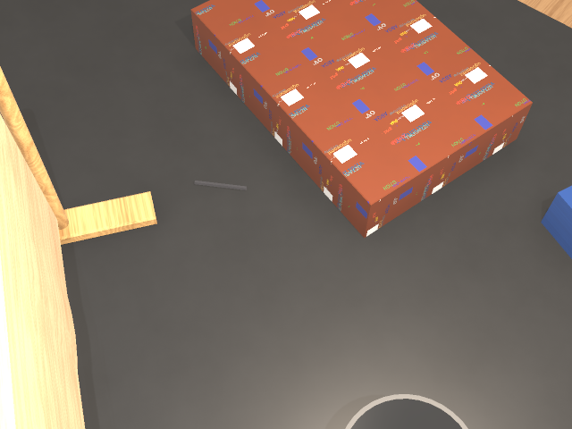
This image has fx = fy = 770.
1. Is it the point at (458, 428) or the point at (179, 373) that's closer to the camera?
The point at (458, 428).
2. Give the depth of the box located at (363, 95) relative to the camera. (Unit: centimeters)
About 69.1 cm.
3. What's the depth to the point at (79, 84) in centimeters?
About 76.6 cm.
